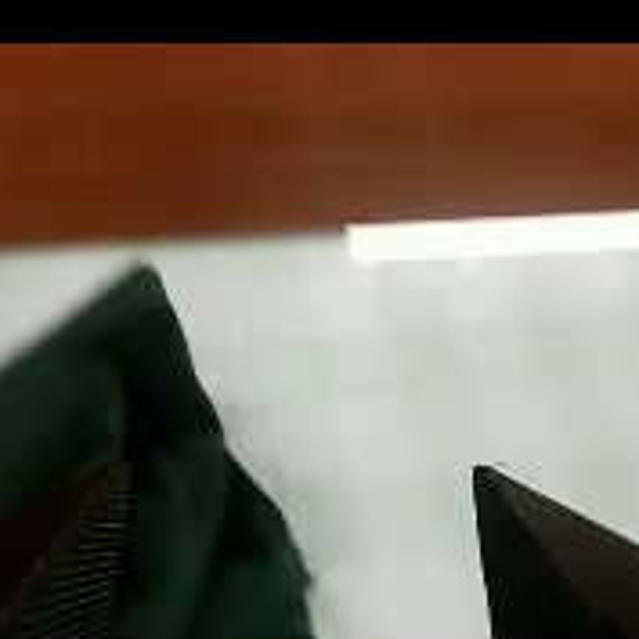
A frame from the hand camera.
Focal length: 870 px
Input: Camera-to-pixel column 409, row 568 range (centimetres)? Round it. Answer in a sentence.
Output: The camera is 41 centimetres from pixel column 409, row 568.
Input: i need the depth for pixel column 391, row 507
(Unit: centimetres) Round it. Answer in a sentence.
Output: I'd estimate 42 centimetres.
Input: If I drew a straight line from pixel column 409, row 568 to pixel column 351, row 373, how long would it be (centimetres)? Round it. Tell me briefly.
Output: approx 10 centimetres
Input: What distance is pixel column 351, row 373 from the camera at (centimetres)? Round it. Tell me briefly.
Output: Somewhere near 46 centimetres.
Input: Could you estimate how far pixel column 279, row 362 is from the camera (centimetres)? Round it. Answer in a sentence.
Output: The depth is 45 centimetres.
Input: Tell me the distance from the camera to pixel column 319, row 312. (Unit: centimetres) Round it. Tell me briefly.
Output: Looks like 47 centimetres.
Input: Pixel column 279, row 362 from pixel column 214, row 290, distance (centimetres)? Round it. Tell me briefly.
Output: Approximately 6 centimetres.
Input: Judge whether pixel column 214, row 290 lies more than 20 centimetres away from the camera. Write 1 for yes and 0 for no.
Output: 1
